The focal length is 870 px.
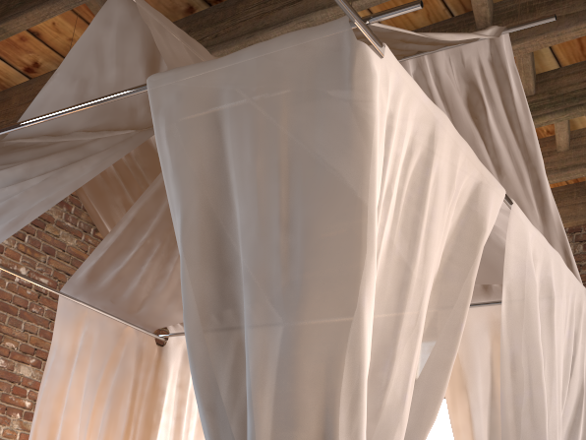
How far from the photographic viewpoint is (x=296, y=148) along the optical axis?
1977 mm

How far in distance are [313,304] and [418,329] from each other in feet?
1.11

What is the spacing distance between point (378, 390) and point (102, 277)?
7.84 feet

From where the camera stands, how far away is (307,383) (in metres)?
1.72

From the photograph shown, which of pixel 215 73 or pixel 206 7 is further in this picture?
pixel 206 7

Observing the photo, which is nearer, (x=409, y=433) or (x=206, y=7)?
(x=409, y=433)

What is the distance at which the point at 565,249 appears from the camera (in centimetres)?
322

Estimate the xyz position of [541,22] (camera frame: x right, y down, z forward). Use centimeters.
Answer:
(78, -62, 281)

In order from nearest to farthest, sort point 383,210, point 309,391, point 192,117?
point 309,391
point 383,210
point 192,117

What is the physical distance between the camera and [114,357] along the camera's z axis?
4242 millimetres

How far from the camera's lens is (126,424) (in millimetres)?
4280

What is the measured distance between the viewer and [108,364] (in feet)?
13.8

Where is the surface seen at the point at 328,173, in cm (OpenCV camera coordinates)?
(8, -10, 190)

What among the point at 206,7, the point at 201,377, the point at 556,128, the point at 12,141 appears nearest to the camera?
the point at 201,377

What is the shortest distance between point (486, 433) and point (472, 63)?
136 centimetres

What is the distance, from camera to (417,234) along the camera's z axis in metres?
2.08

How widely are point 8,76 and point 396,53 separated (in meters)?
2.84

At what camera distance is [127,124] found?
3405 millimetres

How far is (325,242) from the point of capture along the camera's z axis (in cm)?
183

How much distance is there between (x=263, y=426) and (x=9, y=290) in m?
4.01

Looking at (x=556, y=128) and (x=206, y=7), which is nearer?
(x=206, y=7)

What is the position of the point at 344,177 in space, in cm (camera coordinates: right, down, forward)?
(11, -9, 187)

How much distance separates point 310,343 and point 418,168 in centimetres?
62
